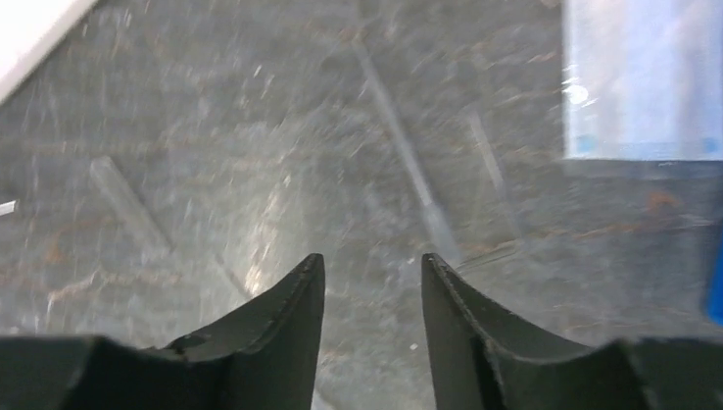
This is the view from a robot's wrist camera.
Compute the depth of the spot at pixel (107, 163) in camera coordinates.
=> That's 11.2 in.
Depth reading at the spot at pixel (639, 406)?
=> It's 1.2 in away.
For this image, determine the depth of the spot at pixel (182, 289).
=> Close to 10.9 in.
How far back from the lens is the spot at pixel (72, 212)?
=> It's about 11.3 in away.
Estimate, in the real 3D scene, the distance from the spot at pixel (639, 406) to the spot at pixel (570, 30).
=> 10.8 in or so.
What depth does the camera see the spot at pixel (570, 30) at?
=> That's 10.0 in.
What's the range from the camera to the spot at pixel (635, 318)?
=> The spot at pixel (635, 318) sits about 9.6 in away.
